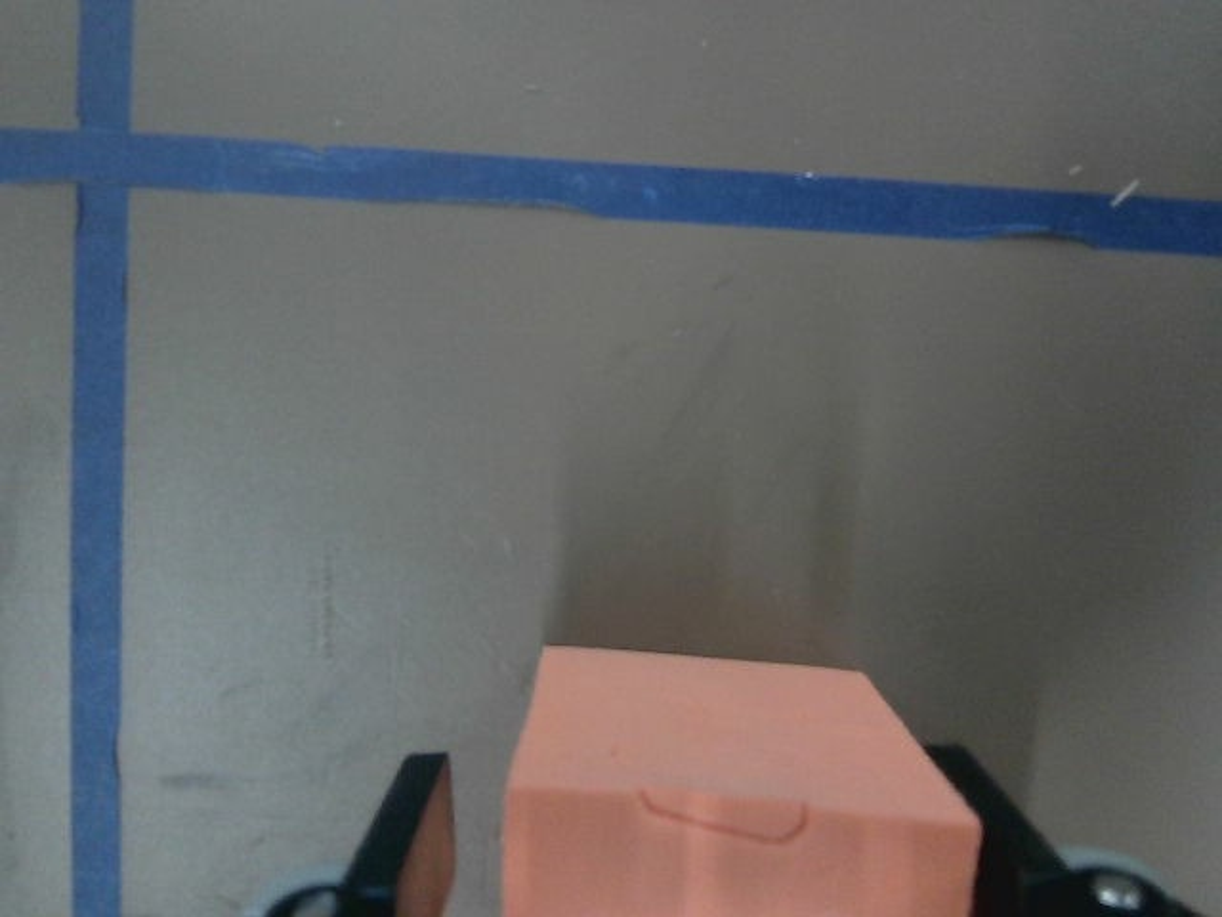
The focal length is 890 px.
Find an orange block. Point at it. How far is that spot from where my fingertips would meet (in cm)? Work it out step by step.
Where the fingertips would meet: pixel (681, 780), depth: about 16.0 cm
Orange block: pixel (684, 784), depth: about 11.6 cm
Ahead = object depth - fingertip depth = 11.6 - 16.0 = -4.4 cm
Right of the fingertips: about -0.3 cm
Down from the fingertips: about -1.6 cm
Straight-line distance = sqrt(ahead^2 + right^2 + down^2) = sqrt((-4.4)^2 + (-0.3)^2 + (-1.6)^2) = 4.7 cm
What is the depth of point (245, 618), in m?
0.173
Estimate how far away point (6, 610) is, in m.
0.174
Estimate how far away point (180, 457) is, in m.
0.169
